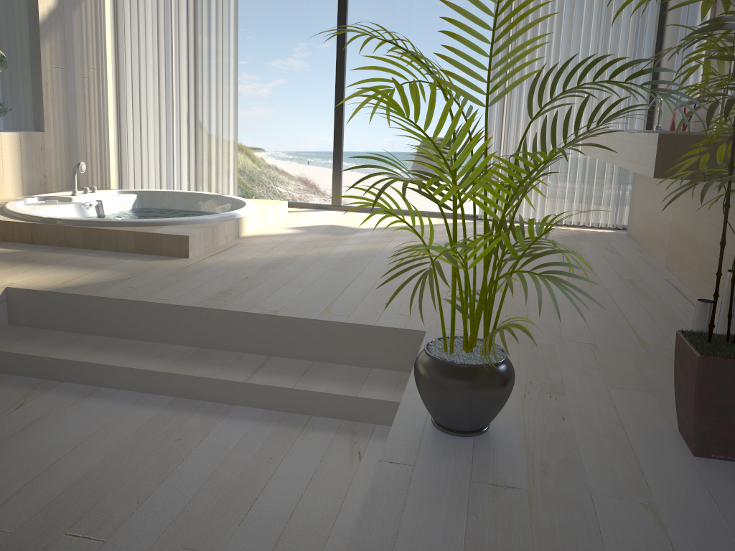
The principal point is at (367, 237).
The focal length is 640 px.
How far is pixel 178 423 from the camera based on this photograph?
2.16 meters

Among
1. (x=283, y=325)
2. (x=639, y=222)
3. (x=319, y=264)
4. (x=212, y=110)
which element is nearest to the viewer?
(x=283, y=325)

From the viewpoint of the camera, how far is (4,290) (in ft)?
9.03

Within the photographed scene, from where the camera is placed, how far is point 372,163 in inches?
614

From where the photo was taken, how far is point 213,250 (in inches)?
145

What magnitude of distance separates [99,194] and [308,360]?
2985mm

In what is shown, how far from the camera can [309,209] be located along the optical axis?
552 centimetres

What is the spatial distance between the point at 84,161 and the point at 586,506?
16.7ft

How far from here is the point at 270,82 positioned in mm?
14904

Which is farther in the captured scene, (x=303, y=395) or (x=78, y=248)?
(x=78, y=248)

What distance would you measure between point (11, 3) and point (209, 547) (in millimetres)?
4390

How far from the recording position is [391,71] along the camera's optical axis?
1.74m

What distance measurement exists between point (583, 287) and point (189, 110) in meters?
3.75

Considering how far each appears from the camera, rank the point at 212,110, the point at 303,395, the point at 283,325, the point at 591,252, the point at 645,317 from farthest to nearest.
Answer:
the point at 212,110 → the point at 591,252 → the point at 645,317 → the point at 283,325 → the point at 303,395

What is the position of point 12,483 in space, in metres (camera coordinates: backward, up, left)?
(-1.78, -0.69, 0.99)

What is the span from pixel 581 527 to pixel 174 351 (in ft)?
5.84

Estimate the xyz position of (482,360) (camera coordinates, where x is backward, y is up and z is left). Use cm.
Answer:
(-156, -30, -28)

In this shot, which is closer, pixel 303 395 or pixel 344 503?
pixel 344 503

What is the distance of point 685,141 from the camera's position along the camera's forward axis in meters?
2.47

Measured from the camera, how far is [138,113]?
18.5 feet

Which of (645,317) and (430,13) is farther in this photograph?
(430,13)

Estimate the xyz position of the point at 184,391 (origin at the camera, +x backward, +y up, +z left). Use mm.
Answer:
(-2351, -570, 678)

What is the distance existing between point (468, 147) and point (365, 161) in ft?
46.8
